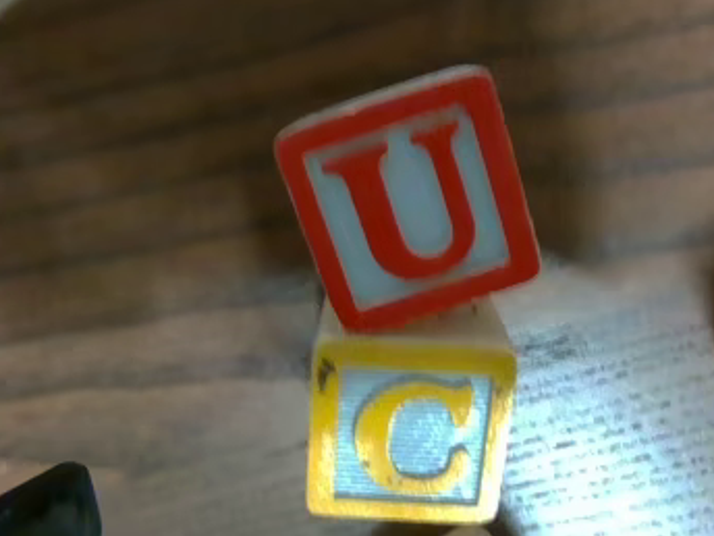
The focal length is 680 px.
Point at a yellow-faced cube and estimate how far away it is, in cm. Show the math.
Pixel: (412, 383)
Opposite edges: (312, 405), (512, 413)
Apparent size = sqrt((512 - 312)^2 + (413 - 405)^2) = 200 px
Real size ≈ 2.9 cm
Depth = focal length * real size / apparent size = 680 * 2.9 / 200 = 9.9 cm
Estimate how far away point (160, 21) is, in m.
0.112
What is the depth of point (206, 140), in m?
0.118
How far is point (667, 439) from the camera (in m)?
0.138
